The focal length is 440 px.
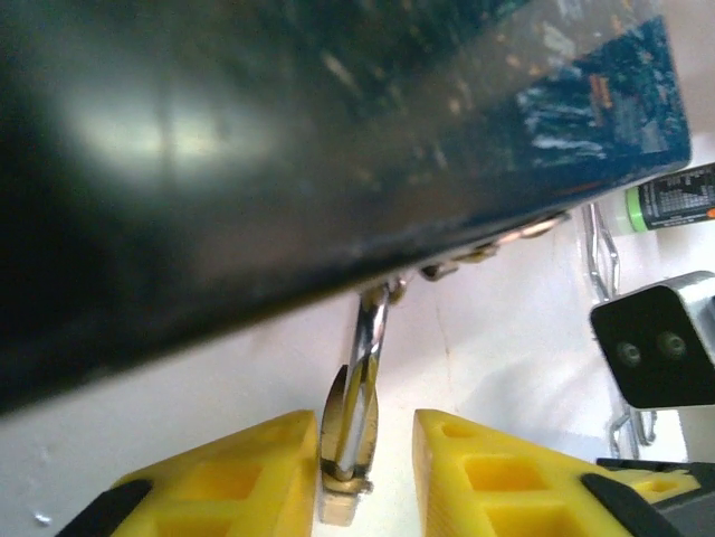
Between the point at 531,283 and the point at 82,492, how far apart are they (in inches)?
8.46

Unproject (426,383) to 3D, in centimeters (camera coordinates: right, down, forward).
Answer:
(2.5, 4.2, 16.1)

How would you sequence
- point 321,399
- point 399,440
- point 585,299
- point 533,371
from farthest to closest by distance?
point 585,299
point 533,371
point 399,440
point 321,399

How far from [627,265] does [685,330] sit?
27.7 centimetres

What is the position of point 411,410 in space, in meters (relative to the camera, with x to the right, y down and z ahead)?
(0.019, 0.050, 0.153)

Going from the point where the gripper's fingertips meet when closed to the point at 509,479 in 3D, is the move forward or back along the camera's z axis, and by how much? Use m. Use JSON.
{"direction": "back", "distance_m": 0.021}

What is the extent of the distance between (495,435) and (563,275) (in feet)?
0.727

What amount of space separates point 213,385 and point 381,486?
68mm

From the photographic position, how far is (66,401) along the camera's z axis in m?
0.083

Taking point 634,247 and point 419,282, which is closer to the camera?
point 419,282

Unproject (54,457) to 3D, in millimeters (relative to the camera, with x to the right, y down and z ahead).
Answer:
(-56, 35, 81)

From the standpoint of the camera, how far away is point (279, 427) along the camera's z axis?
82 millimetres

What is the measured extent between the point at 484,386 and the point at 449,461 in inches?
5.06

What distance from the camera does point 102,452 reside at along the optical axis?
0.086 meters

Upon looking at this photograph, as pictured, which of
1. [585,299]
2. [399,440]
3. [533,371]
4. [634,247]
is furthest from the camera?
[634,247]

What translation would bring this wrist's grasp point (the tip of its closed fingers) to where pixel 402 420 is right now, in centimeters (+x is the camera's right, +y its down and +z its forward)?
(1.4, 1.7, 5.6)

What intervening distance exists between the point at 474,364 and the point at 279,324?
10.0 cm

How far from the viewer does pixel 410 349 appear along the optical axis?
0.157 m

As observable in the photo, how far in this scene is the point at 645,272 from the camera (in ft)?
1.413

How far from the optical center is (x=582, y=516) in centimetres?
5.5

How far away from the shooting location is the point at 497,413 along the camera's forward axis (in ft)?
0.635

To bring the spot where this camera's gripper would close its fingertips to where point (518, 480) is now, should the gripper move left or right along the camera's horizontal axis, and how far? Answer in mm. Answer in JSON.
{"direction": "right", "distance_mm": 25}

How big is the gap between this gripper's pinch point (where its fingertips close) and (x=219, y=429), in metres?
0.036

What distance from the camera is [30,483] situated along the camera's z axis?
78 millimetres

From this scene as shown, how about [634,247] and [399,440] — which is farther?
[634,247]

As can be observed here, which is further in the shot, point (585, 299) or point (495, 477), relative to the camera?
point (585, 299)

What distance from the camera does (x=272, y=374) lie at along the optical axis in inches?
4.57
